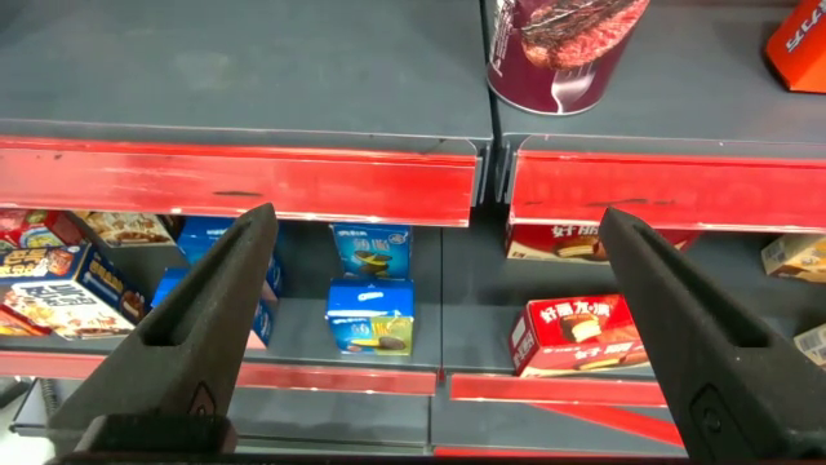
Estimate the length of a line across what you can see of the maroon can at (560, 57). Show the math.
Physical span ≈ 5.9 cm
Edge pixels: (491, 57), (618, 57)
Span in pixels = 618 − 491 = 127 px
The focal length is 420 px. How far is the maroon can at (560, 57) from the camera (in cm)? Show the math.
Depth = focal length × physical span / span in pixels = 420 × 5.9 / 127 = 19.5 cm
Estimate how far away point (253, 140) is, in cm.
21.9
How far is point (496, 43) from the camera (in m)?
0.205
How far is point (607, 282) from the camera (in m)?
0.579
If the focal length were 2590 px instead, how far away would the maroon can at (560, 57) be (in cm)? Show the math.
Depth = focal length × physical span / span in pixels = 2590 × 5.9 / 127 = 120.3 cm
